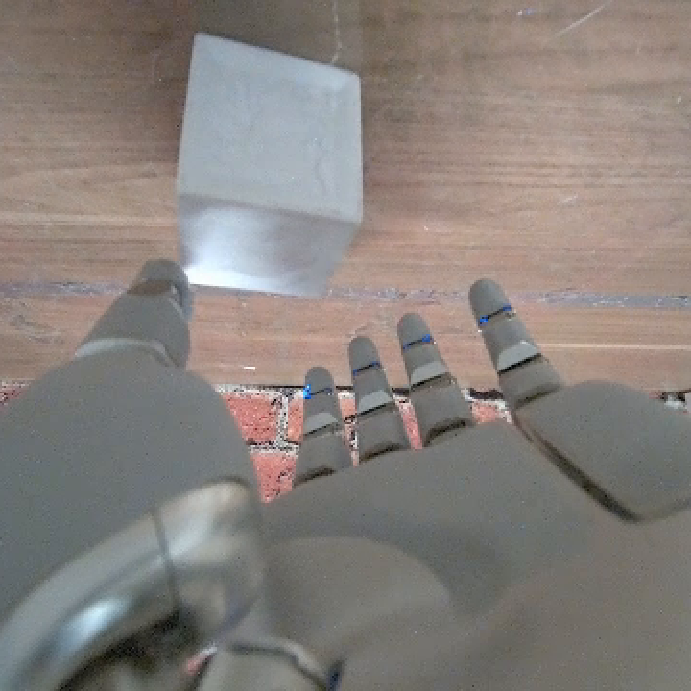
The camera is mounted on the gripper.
How far into the scene is the small block, counting from the camera? Measure in centimeters.
=> ~12.3 centimetres
What's the grasp width for the small block? Measure in centimeters.
=> ~5.2 centimetres
